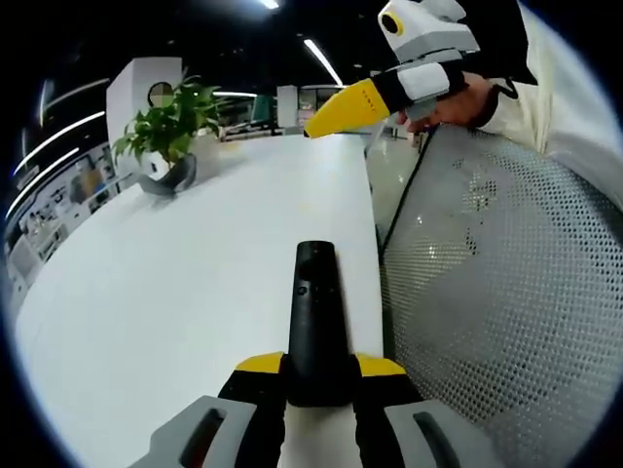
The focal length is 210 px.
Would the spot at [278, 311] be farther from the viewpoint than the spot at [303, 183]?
no

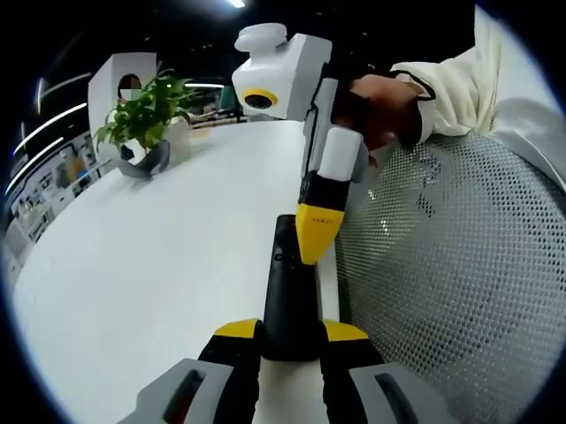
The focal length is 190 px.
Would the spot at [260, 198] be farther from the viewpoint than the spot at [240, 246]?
yes

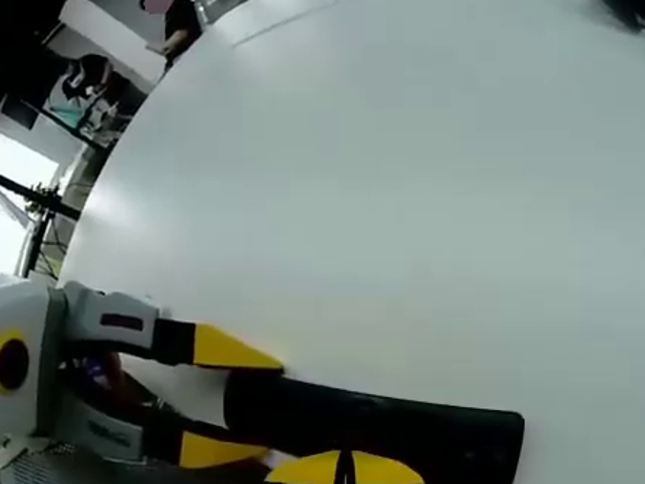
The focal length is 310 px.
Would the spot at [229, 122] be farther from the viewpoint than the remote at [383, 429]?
yes

